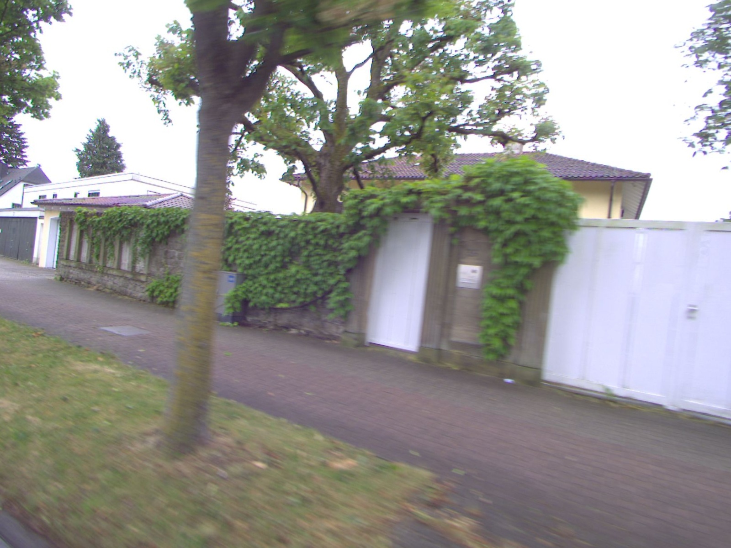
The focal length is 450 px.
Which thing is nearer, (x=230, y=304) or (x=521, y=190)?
(x=521, y=190)

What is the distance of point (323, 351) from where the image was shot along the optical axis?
6828 millimetres

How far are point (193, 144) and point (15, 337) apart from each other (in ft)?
16.5

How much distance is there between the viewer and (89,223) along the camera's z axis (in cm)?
1282

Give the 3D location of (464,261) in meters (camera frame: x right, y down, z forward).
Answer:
(1.47, -0.17, 6.69)

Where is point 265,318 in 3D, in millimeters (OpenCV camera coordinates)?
(-1982, 856, 8867)

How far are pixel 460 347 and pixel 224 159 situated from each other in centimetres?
460

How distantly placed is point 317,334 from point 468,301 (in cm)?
287

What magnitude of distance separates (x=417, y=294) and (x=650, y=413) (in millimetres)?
3433

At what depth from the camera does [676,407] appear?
5.42m

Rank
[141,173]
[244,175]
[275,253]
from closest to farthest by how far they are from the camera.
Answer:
[275,253] < [244,175] < [141,173]

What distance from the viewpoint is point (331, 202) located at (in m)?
10.8

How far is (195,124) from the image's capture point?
2.99 metres

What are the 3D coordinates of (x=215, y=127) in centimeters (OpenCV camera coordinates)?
(-98, -92, 296)

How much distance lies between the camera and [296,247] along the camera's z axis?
8451 millimetres

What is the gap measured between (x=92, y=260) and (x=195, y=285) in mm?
12160

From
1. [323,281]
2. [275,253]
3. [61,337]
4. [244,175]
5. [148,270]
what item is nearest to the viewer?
[61,337]

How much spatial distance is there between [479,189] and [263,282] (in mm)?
4419

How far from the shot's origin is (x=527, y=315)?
610cm

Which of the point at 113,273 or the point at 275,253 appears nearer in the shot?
the point at 275,253

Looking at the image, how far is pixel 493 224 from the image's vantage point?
6.26m

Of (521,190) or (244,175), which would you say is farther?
(244,175)

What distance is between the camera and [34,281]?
13432mm
